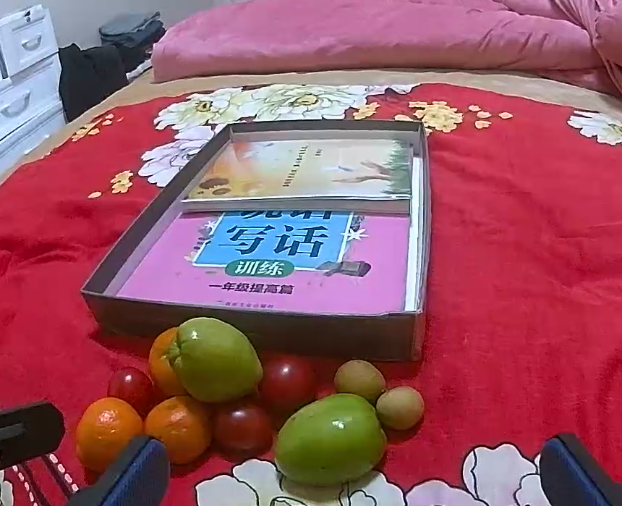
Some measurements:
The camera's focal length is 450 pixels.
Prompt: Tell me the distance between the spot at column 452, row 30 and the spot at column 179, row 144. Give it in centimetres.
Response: 54.3 cm.

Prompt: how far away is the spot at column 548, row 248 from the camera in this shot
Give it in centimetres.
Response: 30.2 cm.

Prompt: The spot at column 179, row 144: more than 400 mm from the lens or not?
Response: Yes.

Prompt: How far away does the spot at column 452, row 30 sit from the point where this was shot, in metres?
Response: 0.728 m.

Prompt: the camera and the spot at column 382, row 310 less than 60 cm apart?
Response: Yes.

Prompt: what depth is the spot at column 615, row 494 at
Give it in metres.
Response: 0.065 m.

